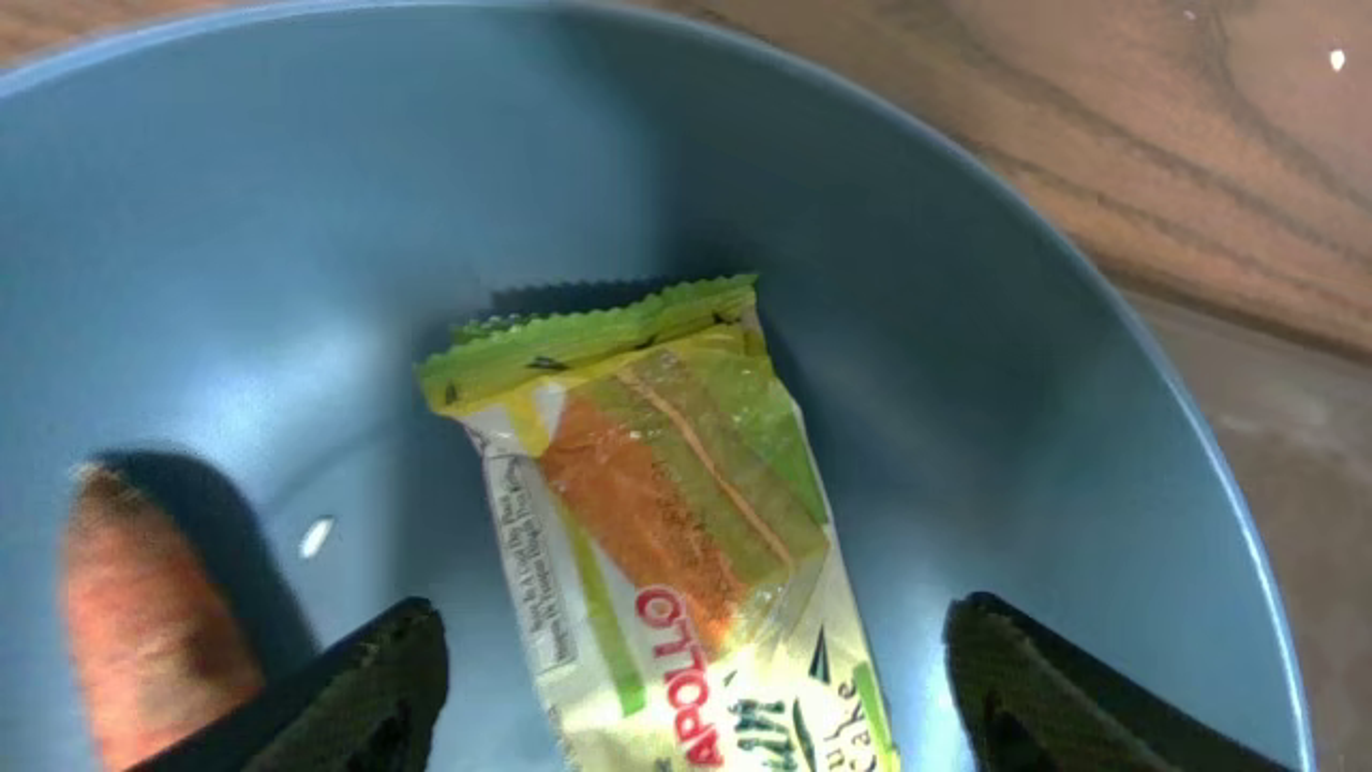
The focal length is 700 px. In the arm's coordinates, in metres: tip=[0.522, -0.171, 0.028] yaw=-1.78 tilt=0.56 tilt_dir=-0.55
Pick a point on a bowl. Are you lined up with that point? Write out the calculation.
Bowl: at (311, 181)
Spot straight below the gripper: (650, 587)
Gap right in the picture ≈ -0.050 m
Gap up in the picture ≈ 0.060 m
Picture right, in the arm's axes = (cos(yaw), sin(yaw)) = (cos(-1.78), sin(-1.78)) = (-0.208, -0.978)
Picture up, in the arm's axes = (-sin(yaw), cos(yaw)) = (0.978, -0.208)
Move = gap right × picture right + gap up × picture up = -0.050 × (-0.208, -0.978) + 0.060 × (0.978, -0.208) = (0.069, 0.036) m
Goal = tip + move = (0.522, -0.171) + (0.069, 0.036) = (0.591, -0.135) m
Distance to move = √(0.069² + 0.036²) = 0.078 m
Lined up (within 0.02 m)? 0.078 ≥ 0.02, so no
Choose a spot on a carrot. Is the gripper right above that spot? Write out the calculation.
Carrot: at (168, 672)
Spot straight below the gripper: (650, 587)
Gap right in the picture ≈ -0.073 m
Gap up in the picture ≈ -0.008 m
Picture right, in the arm's axes = (cos(yaw), sin(yaw)) = (cos(-1.78), sin(-1.78)) = (-0.208, -0.978)
Picture up, in the arm's axes = (-sin(yaw), cos(yaw)) = (0.978, -0.208)
Move = gap right × picture right + gap up × picture up = -0.073 × (-0.208, -0.978) + (-0.008) × (0.978, -0.208) = (0.007, 0.073) m
Goal = tip + move = (0.522, -0.171) + (0.007, 0.073) = (0.529, -0.098) m
Distance to move = √(0.007² + 0.073²) = 0.073 m
Lined up (within 0.02 m)? 0.073 ≥ 0.02, so no
